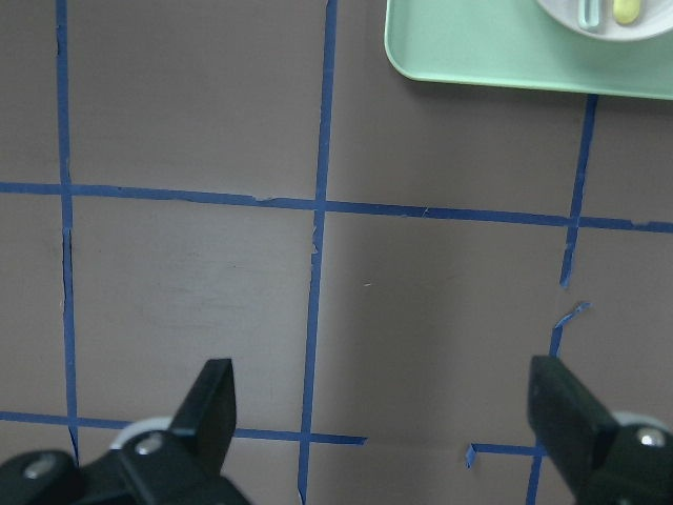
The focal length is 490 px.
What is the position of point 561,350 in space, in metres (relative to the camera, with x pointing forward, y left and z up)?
(0.482, -0.212, -0.098)

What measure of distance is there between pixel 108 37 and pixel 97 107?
6.3cm

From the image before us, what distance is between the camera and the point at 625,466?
9.0 cm

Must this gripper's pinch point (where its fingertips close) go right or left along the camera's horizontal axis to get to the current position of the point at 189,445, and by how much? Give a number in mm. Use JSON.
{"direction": "left", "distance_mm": 46}

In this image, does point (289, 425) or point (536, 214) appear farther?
point (289, 425)

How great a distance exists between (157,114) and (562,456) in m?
0.432

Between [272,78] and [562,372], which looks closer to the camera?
[562,372]

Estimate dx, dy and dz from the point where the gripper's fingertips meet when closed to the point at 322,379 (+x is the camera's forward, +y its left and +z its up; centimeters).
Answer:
(32.9, 3.4, -8.9)

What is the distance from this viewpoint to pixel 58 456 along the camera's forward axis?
97 millimetres

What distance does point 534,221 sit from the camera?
461 millimetres

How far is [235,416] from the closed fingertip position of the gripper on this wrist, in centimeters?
4.7

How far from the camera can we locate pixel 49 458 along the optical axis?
0.095 metres

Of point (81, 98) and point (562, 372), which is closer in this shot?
point (562, 372)

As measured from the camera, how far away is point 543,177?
454 mm

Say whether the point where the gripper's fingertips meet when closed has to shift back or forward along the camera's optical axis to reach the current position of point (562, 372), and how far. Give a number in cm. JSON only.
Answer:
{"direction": "back", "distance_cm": 3.0}

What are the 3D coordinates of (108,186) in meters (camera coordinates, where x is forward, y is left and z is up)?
(0.457, 0.220, 0.059)

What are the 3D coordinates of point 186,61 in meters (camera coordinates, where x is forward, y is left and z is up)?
(0.439, 0.142, 0.169)

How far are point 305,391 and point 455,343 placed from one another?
0.156 metres

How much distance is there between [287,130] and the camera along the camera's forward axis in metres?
0.448

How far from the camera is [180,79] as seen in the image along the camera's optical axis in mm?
441

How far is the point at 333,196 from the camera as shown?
0.458m

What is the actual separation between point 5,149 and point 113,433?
11.58 inches

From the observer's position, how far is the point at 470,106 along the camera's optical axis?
44.4 cm

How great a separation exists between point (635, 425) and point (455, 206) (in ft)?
1.207

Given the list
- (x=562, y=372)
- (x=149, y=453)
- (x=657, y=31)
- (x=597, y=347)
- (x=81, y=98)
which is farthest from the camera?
(x=597, y=347)

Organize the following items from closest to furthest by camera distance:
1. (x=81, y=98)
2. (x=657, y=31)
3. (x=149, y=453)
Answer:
1. (x=149, y=453)
2. (x=657, y=31)
3. (x=81, y=98)

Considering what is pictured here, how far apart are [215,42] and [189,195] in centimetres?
13.8
